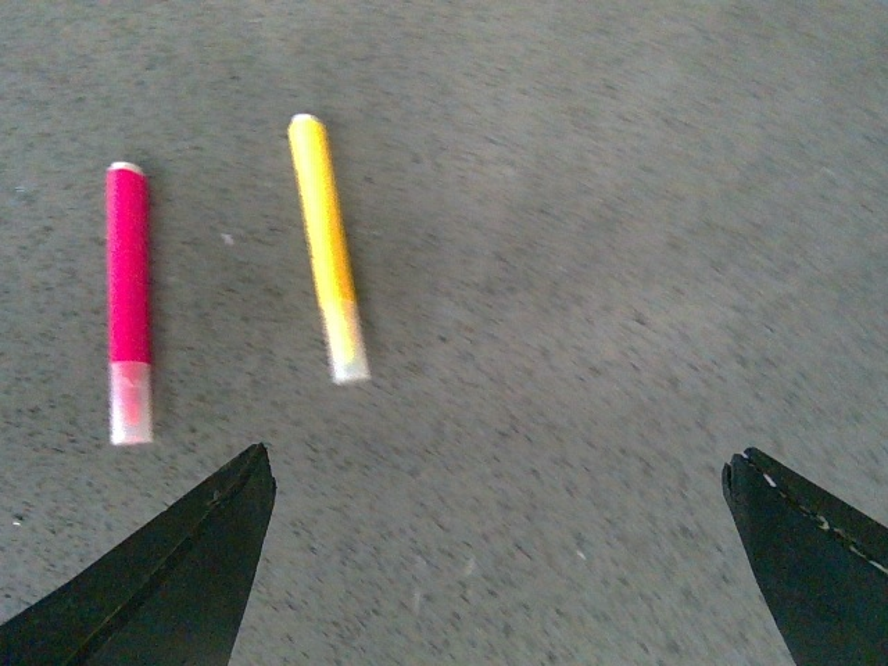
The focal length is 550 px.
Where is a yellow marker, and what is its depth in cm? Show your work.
Location: (312, 163)
Opposite edges: (304, 113), (351, 380)
Apparent span = √((351 - 304)² + (380 - 113)²) = 271 px
True span ≈ 13.2 cm
Depth = focal length × true span / apparent span = 550 × 13.2 / 271 = 26.8 cm
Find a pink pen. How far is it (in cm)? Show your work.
Location: (125, 181)
Opposite edges: (126, 162), (131, 443)
Apparent span = √((131 - 126)² + (443 - 162)²) = 281 px
True span ≈ 13.2 cm
Depth = focal length × true span / apparent span = 550 × 13.2 / 281 = 25.8 cm
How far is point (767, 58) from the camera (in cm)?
28.8
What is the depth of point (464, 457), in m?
0.24
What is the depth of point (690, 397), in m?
0.25
